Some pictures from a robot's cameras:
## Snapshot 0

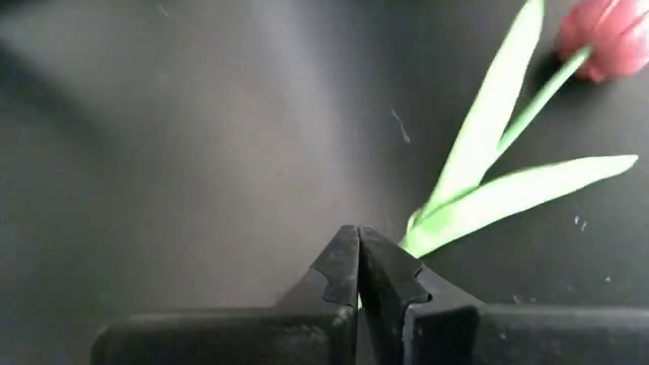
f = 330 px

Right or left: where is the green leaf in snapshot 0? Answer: Right
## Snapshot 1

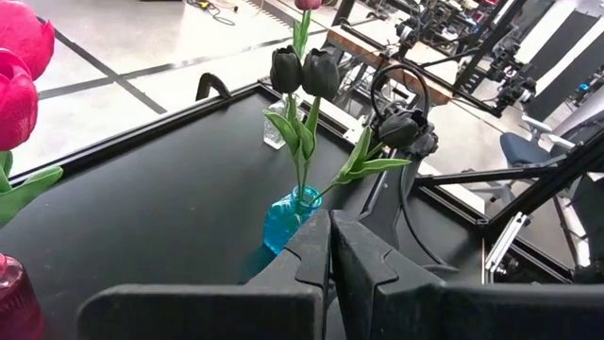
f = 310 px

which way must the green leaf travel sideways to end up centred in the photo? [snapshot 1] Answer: Right
